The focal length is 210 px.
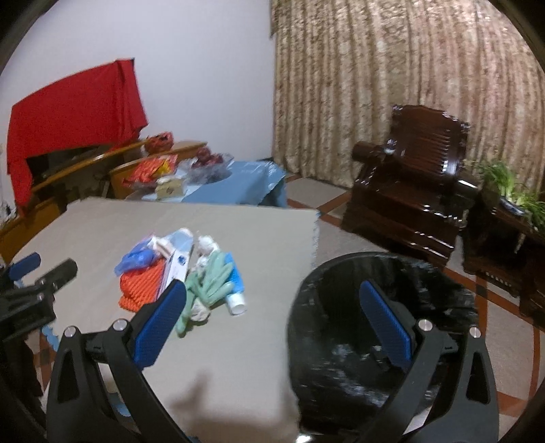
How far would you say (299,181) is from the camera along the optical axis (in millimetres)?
2365

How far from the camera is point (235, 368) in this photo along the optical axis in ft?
0.793

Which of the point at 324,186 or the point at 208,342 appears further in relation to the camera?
the point at 324,186

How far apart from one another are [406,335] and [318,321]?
24.2 cm

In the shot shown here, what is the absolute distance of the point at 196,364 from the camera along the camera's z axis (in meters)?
0.241

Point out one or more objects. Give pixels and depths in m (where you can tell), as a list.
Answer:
- black bag (329, 318)
- dark wooden armchair (409, 177): 1.412 m
- potted plant (510, 191)
- white tube (235, 301): 0.322 m

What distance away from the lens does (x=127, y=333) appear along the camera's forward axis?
0.058 meters

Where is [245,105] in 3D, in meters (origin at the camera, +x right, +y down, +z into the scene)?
(-0.322, -1.385, 2.148)

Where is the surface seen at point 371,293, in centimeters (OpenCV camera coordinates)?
(5.0, 3.5, 9.4)

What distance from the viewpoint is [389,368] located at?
29.0 centimetres

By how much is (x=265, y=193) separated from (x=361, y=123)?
1.478m

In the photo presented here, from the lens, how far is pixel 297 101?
7.150 ft

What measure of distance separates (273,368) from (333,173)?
2.263m

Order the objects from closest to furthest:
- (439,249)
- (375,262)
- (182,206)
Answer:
(375,262), (182,206), (439,249)

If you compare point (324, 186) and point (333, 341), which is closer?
point (333, 341)

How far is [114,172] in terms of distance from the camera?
3.677 feet

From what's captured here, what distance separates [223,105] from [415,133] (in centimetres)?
190.3

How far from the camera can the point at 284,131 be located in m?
2.493
